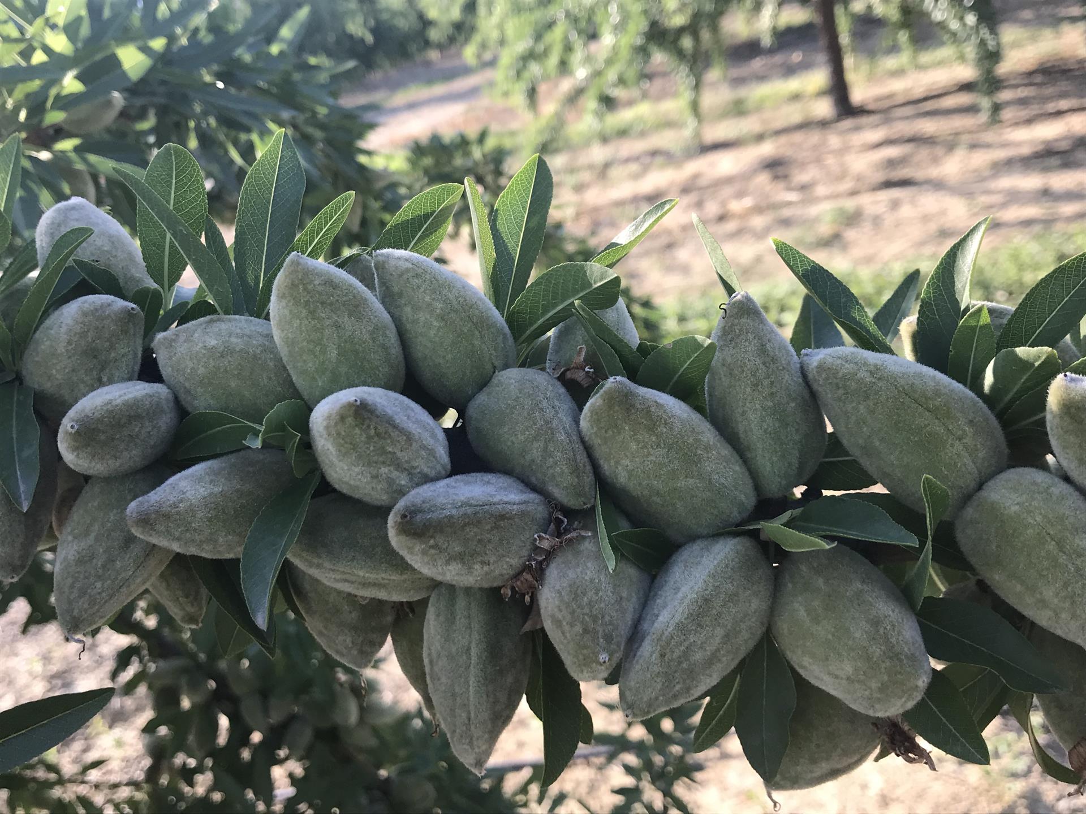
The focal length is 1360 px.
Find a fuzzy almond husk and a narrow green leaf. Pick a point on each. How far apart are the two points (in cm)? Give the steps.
Fuzzy almond husk: pixel (907, 423), depth: about 24.9 cm
Narrow green leaf: pixel (267, 217), depth: about 29.6 cm
Offset across the image: about 13.4 cm
Depth offset = 29.6 - 24.9 = 4.7 cm
Total distance = sqrt(offset across the image^2 + depth offset^2) = sqrt(13.4^2 + 4.7^2) = 14.2 cm
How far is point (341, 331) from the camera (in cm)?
25.9
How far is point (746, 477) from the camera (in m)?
0.26
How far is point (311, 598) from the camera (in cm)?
28.0
